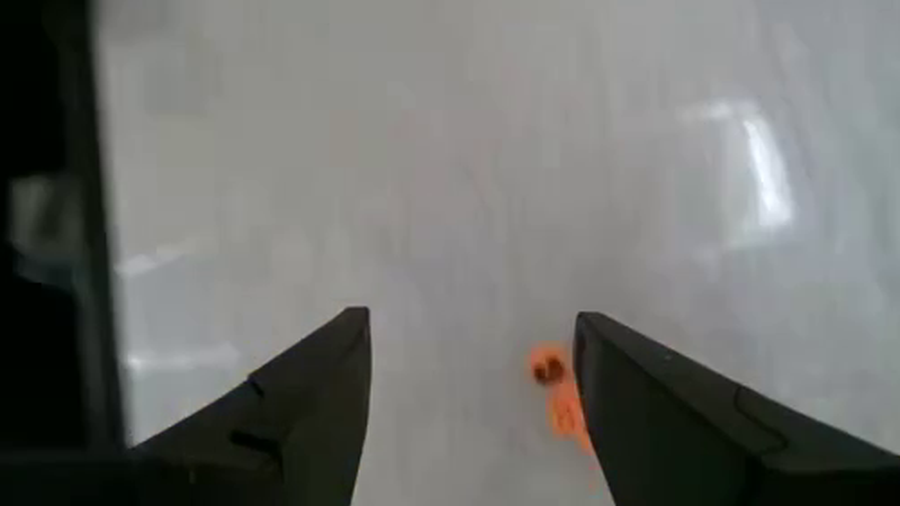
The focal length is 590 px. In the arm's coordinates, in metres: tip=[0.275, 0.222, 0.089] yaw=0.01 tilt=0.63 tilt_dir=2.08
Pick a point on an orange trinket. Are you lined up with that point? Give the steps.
Orange trinket: pixel (557, 391)
Where the gripper would land, going straight down: (530, 338)
Error right in the picture ~ 0.007 m
Error up in the picture ~ -0.015 m
Picture right, in the arm's axes = (cos(yaw), sin(yaw)) = (cos(0.01), sin(0.01)) = (1.000, 0.010)
Picture up, in the arm's axes = (-sin(yaw), cos(yaw)) = (-0.010, 1.000)
Move = error right * picture right + error up * picture up = 0.007 * (1.000, 0.010) + (-0.015) * (-0.010, 1.000) = (0.007, -0.015) m
Target = tip + move = (0.275, 0.222) + (0.007, -0.015) = (0.282, 0.207) m
Length of the move = sqrt(0.007**2 + (-0.015)**2) = 0.017 m
Lined up (within 0.02 m)? 0.017 < 0.02, so yes
